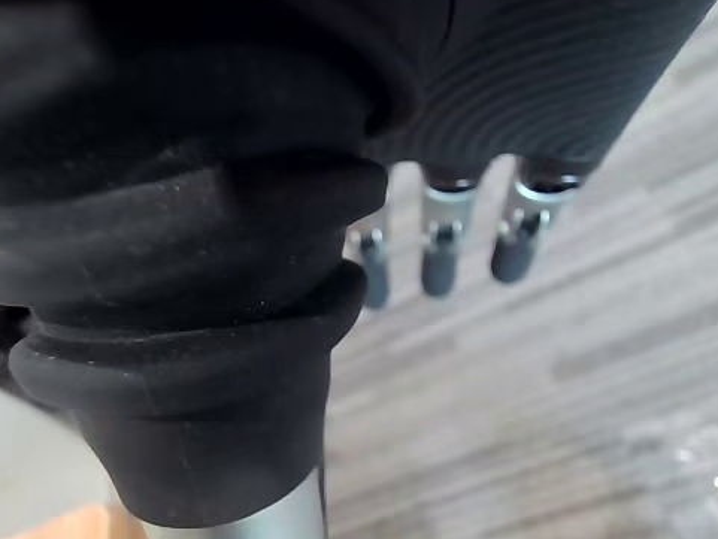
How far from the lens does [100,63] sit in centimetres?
4.5

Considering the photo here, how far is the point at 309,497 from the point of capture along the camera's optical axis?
0.255 feet

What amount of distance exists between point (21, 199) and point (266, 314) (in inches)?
1.19

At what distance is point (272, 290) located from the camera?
0.06 metres

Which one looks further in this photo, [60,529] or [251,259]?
[60,529]

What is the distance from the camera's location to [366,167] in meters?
0.07

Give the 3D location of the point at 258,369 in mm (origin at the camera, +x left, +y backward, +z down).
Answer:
(13, -61, 14)

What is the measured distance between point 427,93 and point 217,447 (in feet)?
0.22

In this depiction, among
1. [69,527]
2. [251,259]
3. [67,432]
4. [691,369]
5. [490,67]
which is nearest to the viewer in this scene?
[251,259]

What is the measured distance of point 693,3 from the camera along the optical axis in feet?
0.23

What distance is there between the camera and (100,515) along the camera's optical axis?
215 mm

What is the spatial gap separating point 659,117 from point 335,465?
718 millimetres

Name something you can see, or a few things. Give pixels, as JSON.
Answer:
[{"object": "grey floor", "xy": [648, 227]}]

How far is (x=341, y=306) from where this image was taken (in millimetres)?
70

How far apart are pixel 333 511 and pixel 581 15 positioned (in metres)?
0.68

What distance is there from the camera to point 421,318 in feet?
2.35

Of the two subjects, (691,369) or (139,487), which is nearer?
(139,487)

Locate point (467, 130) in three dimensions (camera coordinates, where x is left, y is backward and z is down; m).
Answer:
(-0.022, -0.094, -0.028)
